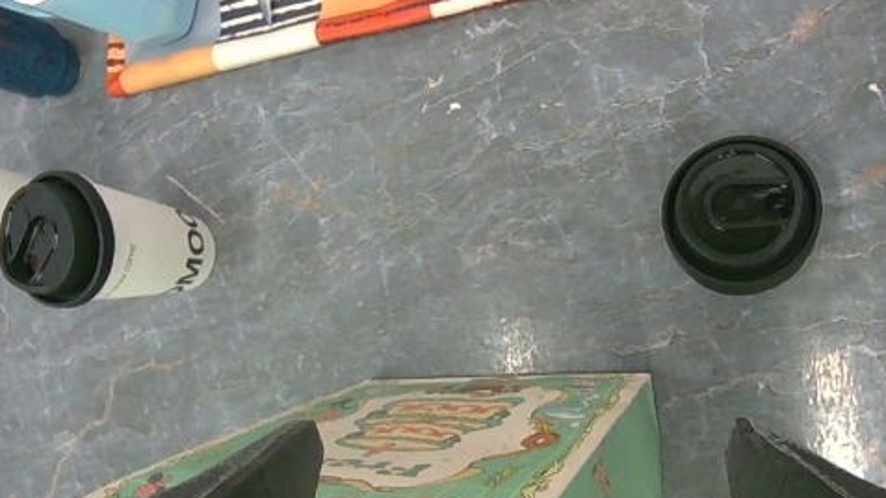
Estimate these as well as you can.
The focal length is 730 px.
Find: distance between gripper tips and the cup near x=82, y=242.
421 millimeters in a straight line.

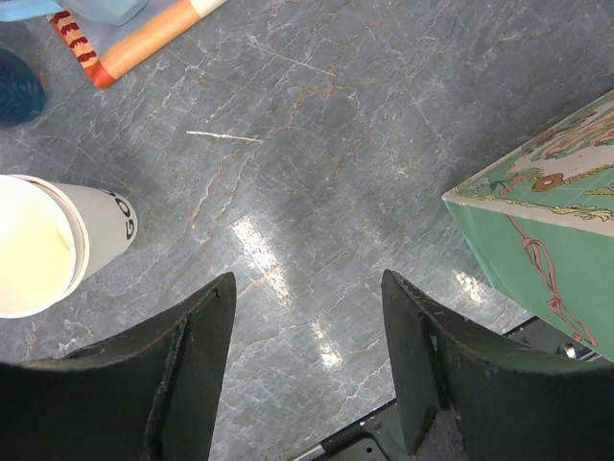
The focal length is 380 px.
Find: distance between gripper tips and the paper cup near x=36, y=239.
192 millimeters in a straight line.

